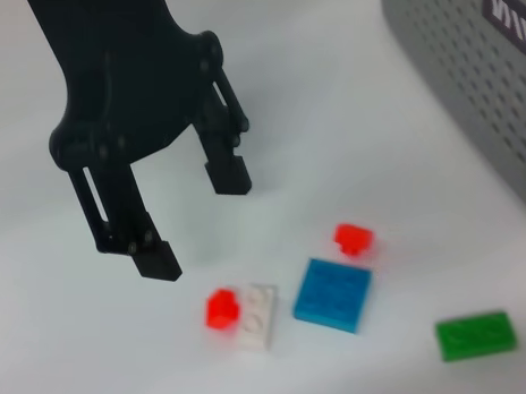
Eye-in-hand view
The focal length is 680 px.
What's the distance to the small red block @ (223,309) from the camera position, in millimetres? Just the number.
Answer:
342
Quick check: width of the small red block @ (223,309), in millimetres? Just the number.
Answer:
17
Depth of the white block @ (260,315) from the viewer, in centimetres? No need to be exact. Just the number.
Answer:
34
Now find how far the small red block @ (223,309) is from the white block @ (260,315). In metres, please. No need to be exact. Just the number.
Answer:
0.02
